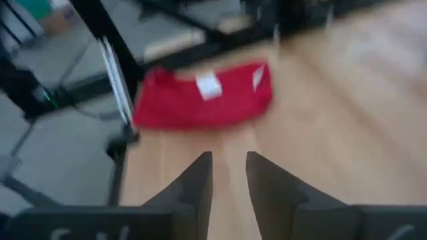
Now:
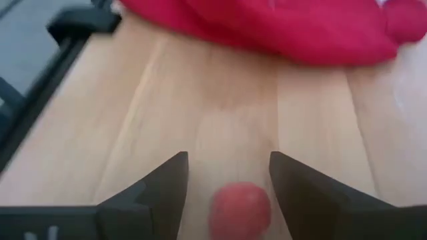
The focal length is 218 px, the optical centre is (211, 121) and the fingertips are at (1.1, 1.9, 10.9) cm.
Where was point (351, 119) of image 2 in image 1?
[255, 145]
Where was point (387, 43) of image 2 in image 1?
[258, 104]
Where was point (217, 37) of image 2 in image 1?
[185, 127]
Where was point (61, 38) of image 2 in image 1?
[112, 154]
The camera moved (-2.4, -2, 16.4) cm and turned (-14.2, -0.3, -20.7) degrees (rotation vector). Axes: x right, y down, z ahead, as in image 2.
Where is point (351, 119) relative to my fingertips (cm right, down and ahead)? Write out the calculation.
In image 1: (255, 145)
Lens distortion: small
Without the rotation = (255, 145) rotated by (14.2, 0.3, 20.7) degrees = (254, 106)
Disparity in x = 254 - 351 = -97 px
Pixels from centre = 254 - 211 = 43 px
Depth = (focal length * move right - pixels from centre * move ahead) / disparity = (218 * (-2.4) - 43 * 16.4) / (-97) = (-523.2 - 705.2) / (-97) = -1228.4 / (-97) = 12.7 cm
Right of the camera = (x - centre x) * depth / focal length = (351 - 211) * 12.7 / 218 = 8.2 cm
Down from the camera = (y - centre y) * depth / focal length = (119 - 121) * 12.7 / 218 = -0.1 cm
Offset = (right, down, depth) - fingertips = (8.2, -0.1, 12.7) - (1.1, 1.9, 10.9) = (7.1, -2.0, 1.8) cm
Between the fingers? no
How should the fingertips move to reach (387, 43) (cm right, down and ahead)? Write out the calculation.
In image 1: (258, 104)
Lens distortion: small
Without the rotation = (258, 104) rotated by (14.2, 0.3, 20.7) degrees = (274, 68)
Disparity in x = 274 - 387 = -113 px
Pixels from centre = 274 - 211 = 63 px
Depth = (focal length * move right - pixels from centre * move ahead) / disparity = (218 * (-2.4) - 63 * 16.4) / (-113) = (-523.2 - 1033.2) / (-113) = -1556.4 / (-113) = 13.8 cm
Right of the camera ~ 11.3 cm
Down from the camera ~ -5.0 cm
Offset = (right, down, depth) - fingertips = (11.3, -5.0, 13.8) - (1.1, 1.9, 10.9) = (10.2, -6.9, 2.9) cm
Between the fingers? no
